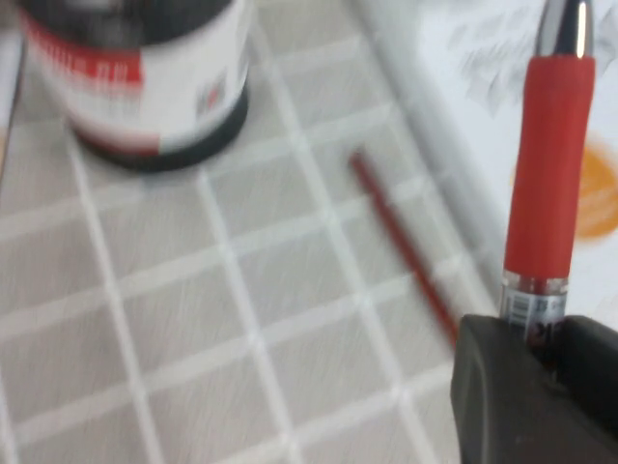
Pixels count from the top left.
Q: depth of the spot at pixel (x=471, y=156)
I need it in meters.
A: about 0.270 meters
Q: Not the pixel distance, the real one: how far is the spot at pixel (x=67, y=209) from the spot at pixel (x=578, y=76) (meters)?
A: about 0.210 meters
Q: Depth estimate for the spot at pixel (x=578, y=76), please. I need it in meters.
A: about 0.100 meters
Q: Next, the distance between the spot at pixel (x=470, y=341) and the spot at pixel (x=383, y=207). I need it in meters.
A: about 0.162 meters
